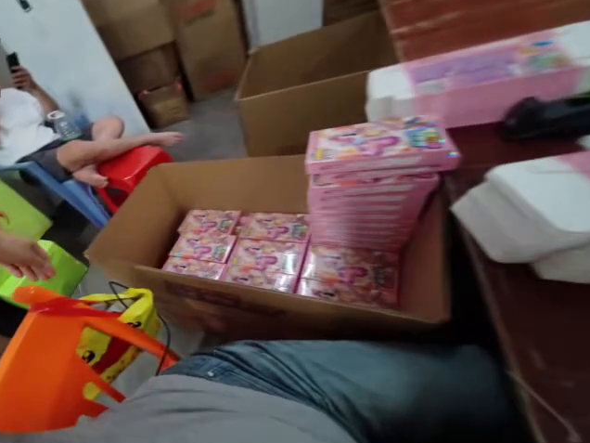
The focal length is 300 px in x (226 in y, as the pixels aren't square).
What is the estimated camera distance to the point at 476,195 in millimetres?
558

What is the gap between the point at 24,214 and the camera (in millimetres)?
861

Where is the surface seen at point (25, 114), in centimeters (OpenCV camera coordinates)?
(-112.6, -69.2, 103.1)

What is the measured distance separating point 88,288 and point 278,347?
1031 millimetres

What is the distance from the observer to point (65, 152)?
0.92 meters

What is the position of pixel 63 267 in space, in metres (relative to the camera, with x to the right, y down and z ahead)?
(-0.913, 0.257, 1.011)

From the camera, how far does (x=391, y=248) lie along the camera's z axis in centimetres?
88.4

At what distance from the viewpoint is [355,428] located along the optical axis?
0.41m

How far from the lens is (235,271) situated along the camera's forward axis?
82.2cm

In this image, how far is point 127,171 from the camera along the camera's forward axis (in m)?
1.14

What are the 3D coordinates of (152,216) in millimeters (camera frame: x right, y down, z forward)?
(-381, -30, 829)

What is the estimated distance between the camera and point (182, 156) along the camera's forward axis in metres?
1.93

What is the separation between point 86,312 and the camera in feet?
1.15

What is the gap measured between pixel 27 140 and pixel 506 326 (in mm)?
1551

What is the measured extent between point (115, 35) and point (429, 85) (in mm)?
1857
